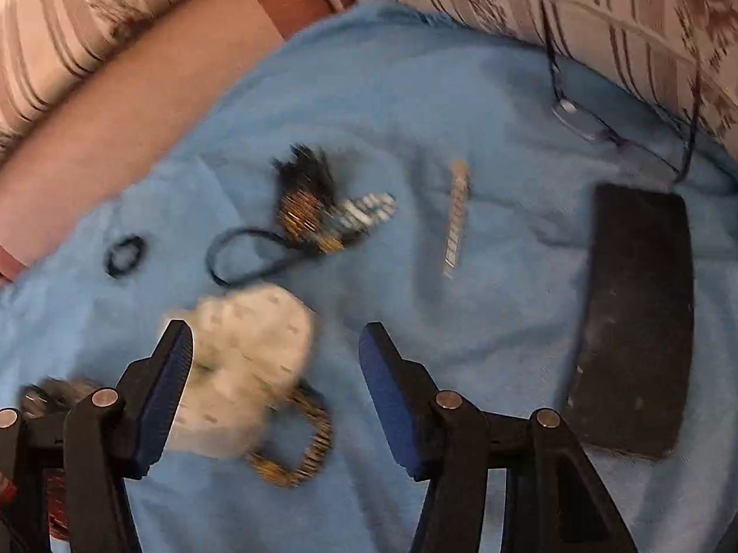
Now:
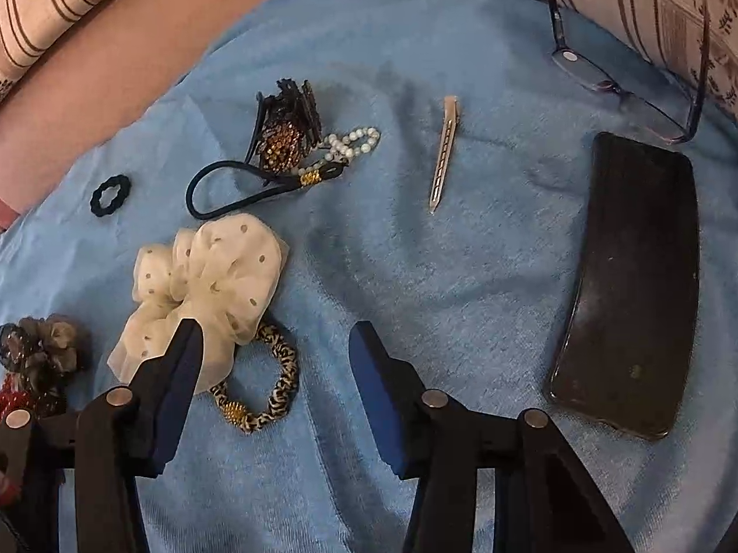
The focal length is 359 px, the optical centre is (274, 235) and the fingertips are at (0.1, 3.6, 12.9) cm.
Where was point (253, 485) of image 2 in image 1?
[292, 535]
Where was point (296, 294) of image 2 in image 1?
[326, 360]
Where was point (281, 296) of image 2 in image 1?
[312, 363]
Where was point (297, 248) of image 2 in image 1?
[325, 317]
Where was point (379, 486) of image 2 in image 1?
[409, 525]
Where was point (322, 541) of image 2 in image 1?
out of view
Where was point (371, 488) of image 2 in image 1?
[403, 528]
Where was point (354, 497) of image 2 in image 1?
[389, 538]
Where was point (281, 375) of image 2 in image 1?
[315, 435]
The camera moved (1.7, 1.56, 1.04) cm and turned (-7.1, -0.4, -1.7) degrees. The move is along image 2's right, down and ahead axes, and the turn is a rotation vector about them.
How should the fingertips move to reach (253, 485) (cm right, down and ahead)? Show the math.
Same point in image 1: (292, 535)
Lens distortion: too large to triangulate
Depth ~ 15.6 cm
Right of the camera ~ -1.1 cm
Down from the camera ~ 13.2 cm
Offset = (right, down, depth) - fingertips = (-1.1, 13.2, 15.6) - (0.1, 3.6, 12.9) = (-1.2, 9.6, 2.7) cm
If I closed now, would that point be between the fingertips? no
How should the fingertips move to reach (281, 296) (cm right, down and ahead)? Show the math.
Same point in image 1: (312, 363)
Lens distortion: small
With the camera's turn undone = (312, 363) rotated by (7.1, 0.4, 1.7) degrees = (310, 316)
Shift in x = 310 - 281 = 29 px
Pixels from centre = 310 - 274 = 36 px
Depth = (focal length * move right - pixels from centre * move ahead) / shift = (359 * 1.7 - 36 * 1.04) / 29 = (610.3 - 37.44) / 29 = 572.86 / 29 = 19.8 cm
Right of the camera = (x - centre x) * depth / focal length = (281 - 274) * 19.8 / 359 = 0.4 cm
Down from the camera = (y - centre y) * depth / focal length = (296 - 235) * 19.8 / 359 = 3.4 cm
Offset = (right, down, depth) - fingertips = (0.4, 3.4, 19.8) - (0.1, 3.6, 12.9) = (0.3, -0.2, 6.9) cm
If I closed now, would that point be between the fingertips? no
